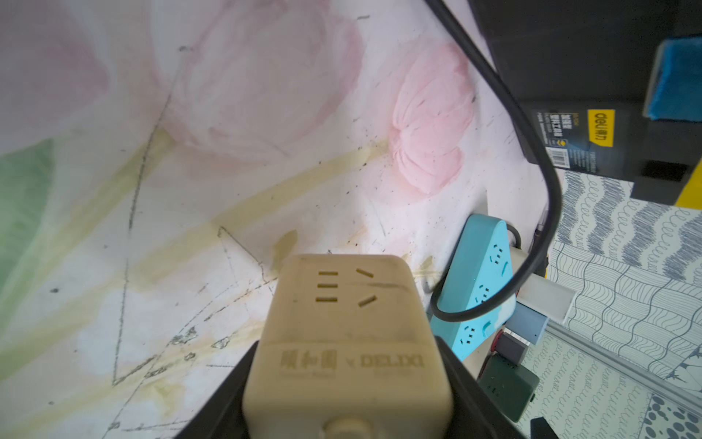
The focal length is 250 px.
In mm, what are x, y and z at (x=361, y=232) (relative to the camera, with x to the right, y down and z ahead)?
(12, 13, 181)

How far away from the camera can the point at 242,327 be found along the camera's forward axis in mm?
144

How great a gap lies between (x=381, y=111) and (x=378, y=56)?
0.03m

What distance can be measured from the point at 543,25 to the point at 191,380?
0.972ft

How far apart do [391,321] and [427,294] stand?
0.21 metres

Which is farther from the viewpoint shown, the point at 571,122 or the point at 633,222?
the point at 633,222

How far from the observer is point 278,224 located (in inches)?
5.48

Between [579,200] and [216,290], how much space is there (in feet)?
2.27

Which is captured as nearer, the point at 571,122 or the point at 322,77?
the point at 322,77

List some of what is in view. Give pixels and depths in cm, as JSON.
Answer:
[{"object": "beige cube plug", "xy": [349, 334], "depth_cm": 7.4}]

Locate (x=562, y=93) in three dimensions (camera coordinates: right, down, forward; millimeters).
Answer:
(178, -92, 201)

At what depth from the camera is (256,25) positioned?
107 millimetres

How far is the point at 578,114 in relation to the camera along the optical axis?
0.21 meters

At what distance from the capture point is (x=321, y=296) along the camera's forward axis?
3.43 inches

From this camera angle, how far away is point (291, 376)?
64mm

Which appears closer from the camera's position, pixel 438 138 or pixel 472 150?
pixel 438 138

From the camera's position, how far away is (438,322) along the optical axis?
0.26 m

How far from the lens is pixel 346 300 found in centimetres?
8.6
